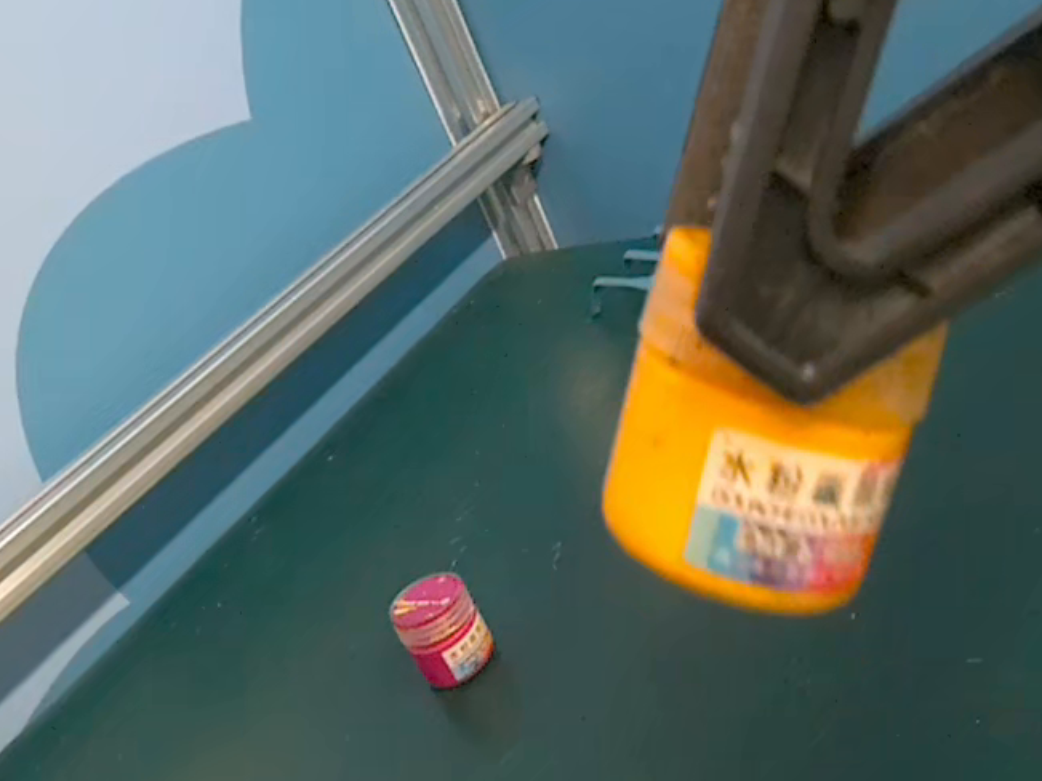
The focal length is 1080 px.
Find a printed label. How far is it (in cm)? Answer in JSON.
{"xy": [789, 508], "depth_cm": 9.6}
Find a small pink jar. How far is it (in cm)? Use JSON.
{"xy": [442, 631], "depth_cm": 43.0}
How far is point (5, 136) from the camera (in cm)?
54.6
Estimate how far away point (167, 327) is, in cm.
61.9
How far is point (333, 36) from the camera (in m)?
0.702
